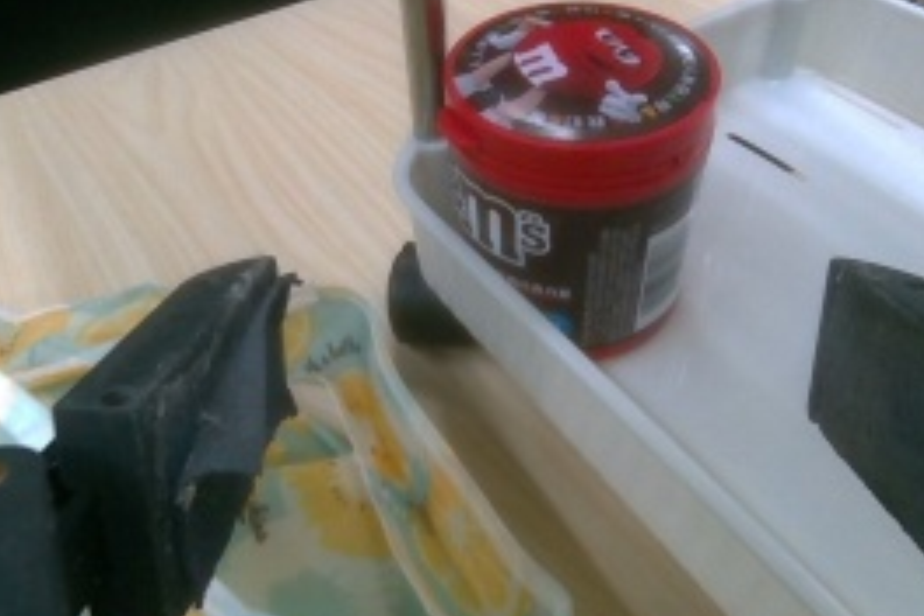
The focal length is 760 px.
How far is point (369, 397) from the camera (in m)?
0.211
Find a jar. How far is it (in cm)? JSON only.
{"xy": [582, 173], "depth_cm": 15.9}
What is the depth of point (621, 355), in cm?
21.0
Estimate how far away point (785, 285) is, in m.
0.230
